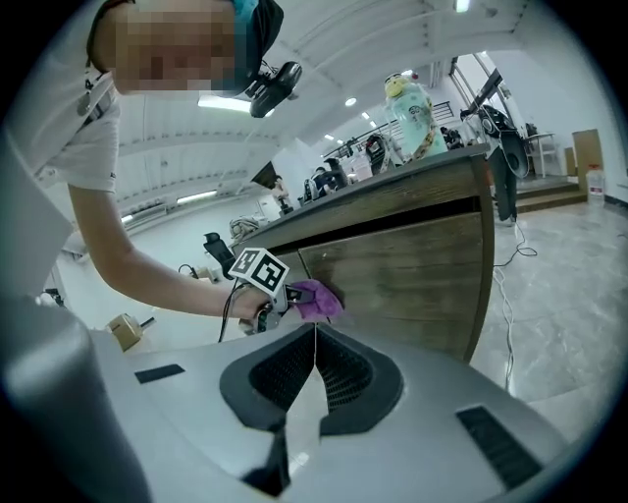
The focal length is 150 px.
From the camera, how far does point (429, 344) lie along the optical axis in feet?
0.864

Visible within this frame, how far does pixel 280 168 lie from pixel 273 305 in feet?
13.570

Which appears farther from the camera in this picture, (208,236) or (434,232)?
(208,236)

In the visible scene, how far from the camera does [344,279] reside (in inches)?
12.95

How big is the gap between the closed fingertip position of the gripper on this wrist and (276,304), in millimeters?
174

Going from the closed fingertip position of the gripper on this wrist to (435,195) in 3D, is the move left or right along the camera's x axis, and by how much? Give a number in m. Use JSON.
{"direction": "right", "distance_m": 0.175}

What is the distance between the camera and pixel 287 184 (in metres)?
3.713

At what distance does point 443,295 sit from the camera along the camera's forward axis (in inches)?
8.45

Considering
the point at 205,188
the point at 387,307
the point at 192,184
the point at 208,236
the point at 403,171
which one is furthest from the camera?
the point at 205,188

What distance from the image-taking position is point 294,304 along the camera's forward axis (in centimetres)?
35.5

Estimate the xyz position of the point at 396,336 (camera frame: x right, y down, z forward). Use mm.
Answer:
(197, 210, 308)

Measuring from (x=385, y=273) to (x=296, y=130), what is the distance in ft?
12.065

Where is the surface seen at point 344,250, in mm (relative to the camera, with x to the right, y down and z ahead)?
(58, -1, 299)

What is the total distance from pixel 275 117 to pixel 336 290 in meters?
3.417

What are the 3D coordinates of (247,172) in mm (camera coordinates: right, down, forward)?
(-2106, -2400, 4048)

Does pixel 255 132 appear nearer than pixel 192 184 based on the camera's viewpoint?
Yes

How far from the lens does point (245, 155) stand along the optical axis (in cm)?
321.9

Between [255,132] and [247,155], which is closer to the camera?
[255,132]

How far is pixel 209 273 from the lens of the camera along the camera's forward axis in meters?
3.592

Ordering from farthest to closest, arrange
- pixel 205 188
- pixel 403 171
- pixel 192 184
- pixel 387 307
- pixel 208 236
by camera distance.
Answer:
pixel 205 188 → pixel 192 184 → pixel 208 236 → pixel 387 307 → pixel 403 171

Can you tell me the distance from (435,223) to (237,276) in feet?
1.086

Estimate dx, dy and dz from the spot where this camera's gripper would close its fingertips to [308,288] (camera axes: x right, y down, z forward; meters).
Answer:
(-0.011, 0.039, 0.247)

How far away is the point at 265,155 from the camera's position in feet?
11.339

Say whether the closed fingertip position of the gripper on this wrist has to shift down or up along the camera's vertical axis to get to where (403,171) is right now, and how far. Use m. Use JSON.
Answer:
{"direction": "up", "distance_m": 0.165}

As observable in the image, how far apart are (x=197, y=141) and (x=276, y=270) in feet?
10.069

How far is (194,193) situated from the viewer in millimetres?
3193

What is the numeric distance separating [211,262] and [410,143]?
5370 mm
